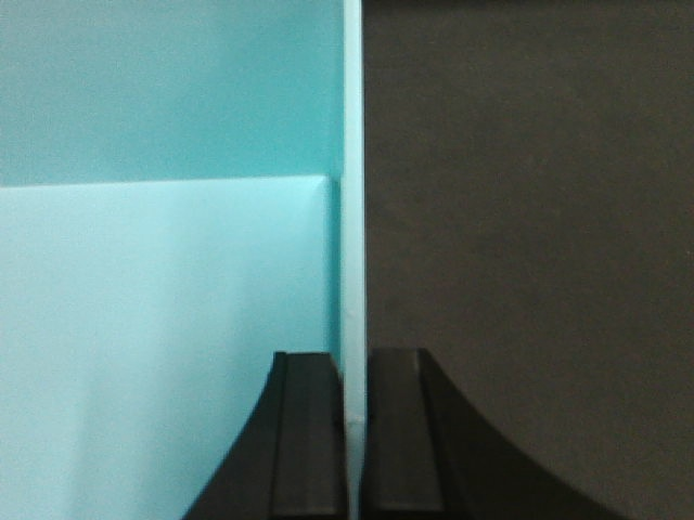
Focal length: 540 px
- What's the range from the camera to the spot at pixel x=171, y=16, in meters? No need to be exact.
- about 0.21 m
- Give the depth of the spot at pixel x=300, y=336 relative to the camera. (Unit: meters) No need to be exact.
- about 0.22 m
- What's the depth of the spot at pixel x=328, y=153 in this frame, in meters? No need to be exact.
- about 0.26 m
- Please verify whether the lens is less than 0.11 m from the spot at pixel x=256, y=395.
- nope
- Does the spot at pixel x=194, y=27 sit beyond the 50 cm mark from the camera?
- nope
